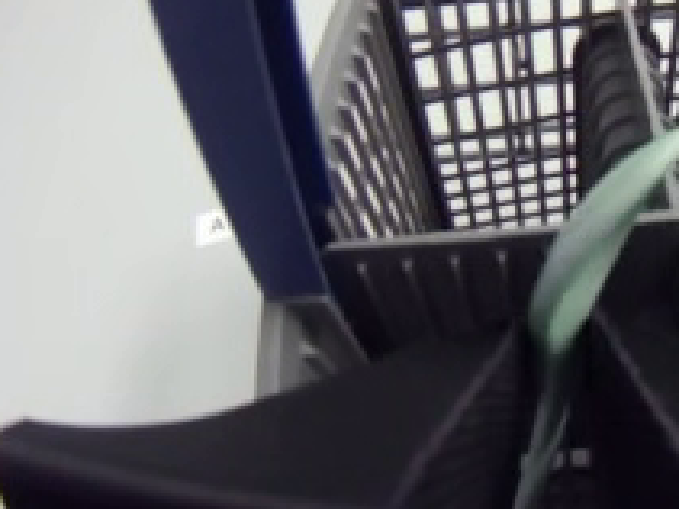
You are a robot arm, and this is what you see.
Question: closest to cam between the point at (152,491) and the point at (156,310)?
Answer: In the comparison between the point at (152,491) and the point at (156,310), the closer to the camera is the point at (152,491).

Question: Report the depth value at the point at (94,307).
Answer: The depth of the point at (94,307) is 0.273 m.

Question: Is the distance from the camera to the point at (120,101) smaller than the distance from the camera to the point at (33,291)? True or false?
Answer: false

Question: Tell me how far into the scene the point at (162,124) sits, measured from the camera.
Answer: The z-distance from the camera to the point at (162,124) is 0.319 m.

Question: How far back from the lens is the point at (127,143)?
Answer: In this image, the depth of the point at (127,143) is roughly 0.319 m.

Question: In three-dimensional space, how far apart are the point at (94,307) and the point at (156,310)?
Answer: In the real scene, the point at (94,307) and the point at (156,310) are separated by 0.029 m, point to point.

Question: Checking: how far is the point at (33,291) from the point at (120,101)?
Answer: The distance from the point at (33,291) to the point at (120,101) is 0.103 m.

